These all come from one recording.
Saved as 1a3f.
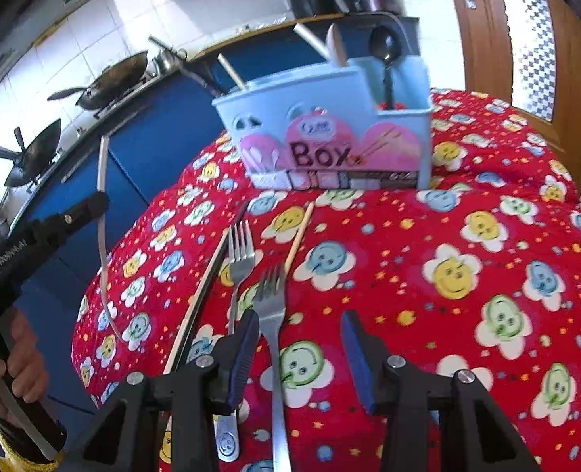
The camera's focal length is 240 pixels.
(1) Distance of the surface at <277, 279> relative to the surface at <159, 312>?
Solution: 118 mm
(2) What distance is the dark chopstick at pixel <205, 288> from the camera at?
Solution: 185 mm
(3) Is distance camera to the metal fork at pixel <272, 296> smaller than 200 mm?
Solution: yes
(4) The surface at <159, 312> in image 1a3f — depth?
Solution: 189 mm
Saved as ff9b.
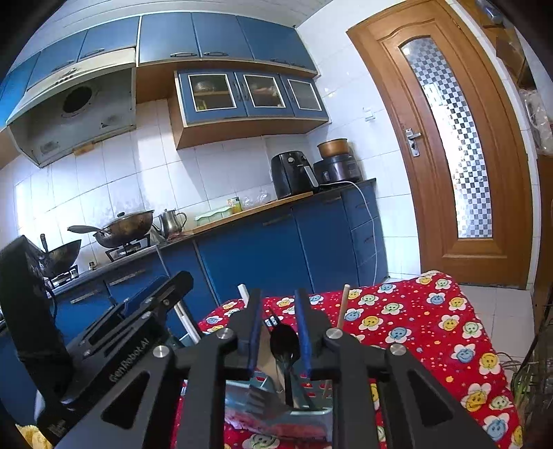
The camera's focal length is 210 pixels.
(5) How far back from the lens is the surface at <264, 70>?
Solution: 1110 mm
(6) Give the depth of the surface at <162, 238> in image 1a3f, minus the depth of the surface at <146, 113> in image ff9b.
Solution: -737 mm
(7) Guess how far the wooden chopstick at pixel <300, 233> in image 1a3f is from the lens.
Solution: 190 mm
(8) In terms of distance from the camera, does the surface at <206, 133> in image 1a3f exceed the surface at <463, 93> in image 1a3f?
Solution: yes
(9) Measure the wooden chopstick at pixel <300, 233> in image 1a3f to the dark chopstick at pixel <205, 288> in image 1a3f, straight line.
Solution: 89 mm
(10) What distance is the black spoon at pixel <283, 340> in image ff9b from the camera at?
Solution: 175 mm
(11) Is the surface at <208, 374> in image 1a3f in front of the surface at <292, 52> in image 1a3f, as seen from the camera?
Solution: yes
